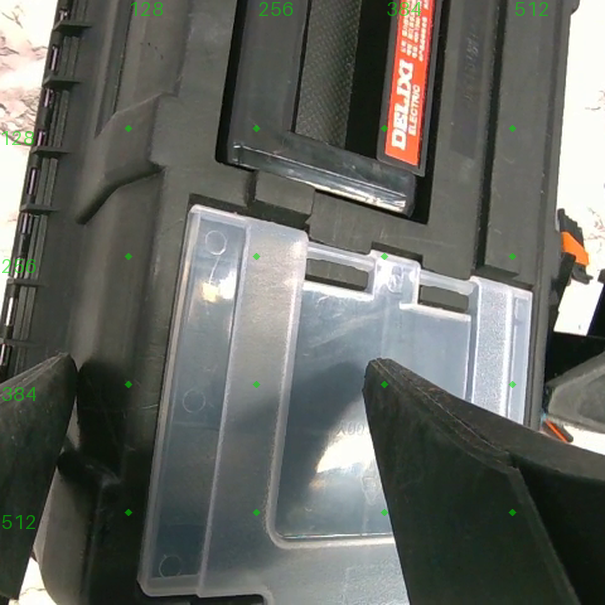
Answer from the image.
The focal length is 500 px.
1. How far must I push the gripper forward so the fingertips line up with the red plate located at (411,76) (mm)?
85mm
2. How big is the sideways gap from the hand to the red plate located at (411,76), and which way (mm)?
63mm right
